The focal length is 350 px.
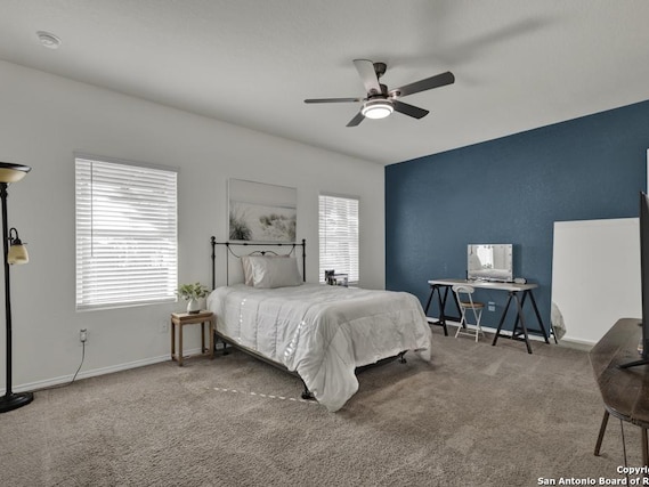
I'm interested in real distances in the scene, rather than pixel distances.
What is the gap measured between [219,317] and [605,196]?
4797 millimetres

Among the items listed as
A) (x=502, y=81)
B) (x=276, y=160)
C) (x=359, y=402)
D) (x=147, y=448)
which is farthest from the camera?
(x=276, y=160)

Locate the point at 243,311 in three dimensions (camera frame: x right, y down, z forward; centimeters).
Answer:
(-83, 70, 357)

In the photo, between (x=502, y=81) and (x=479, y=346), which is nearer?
(x=502, y=81)

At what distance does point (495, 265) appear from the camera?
16.6 ft

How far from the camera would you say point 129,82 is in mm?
3407

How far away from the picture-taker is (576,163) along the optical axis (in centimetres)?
441

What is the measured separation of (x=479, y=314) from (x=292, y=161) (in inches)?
136

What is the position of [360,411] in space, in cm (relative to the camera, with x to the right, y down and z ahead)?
(28, 128, 266)

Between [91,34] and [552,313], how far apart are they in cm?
563

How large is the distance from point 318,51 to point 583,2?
184 cm

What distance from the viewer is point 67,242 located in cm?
332

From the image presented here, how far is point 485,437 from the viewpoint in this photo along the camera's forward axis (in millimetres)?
2267

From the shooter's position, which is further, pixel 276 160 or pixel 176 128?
pixel 276 160

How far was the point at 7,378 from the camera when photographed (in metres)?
2.75

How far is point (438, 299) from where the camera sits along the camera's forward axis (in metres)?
5.70

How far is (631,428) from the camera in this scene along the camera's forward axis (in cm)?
234

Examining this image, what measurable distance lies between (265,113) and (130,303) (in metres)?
2.60

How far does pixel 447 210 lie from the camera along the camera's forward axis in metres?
5.76

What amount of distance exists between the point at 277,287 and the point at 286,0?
2.95 metres

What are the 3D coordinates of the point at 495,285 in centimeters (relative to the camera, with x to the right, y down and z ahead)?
(226, 56, 457)

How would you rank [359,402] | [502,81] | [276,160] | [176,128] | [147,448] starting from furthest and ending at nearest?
[276,160]
[176,128]
[502,81]
[359,402]
[147,448]
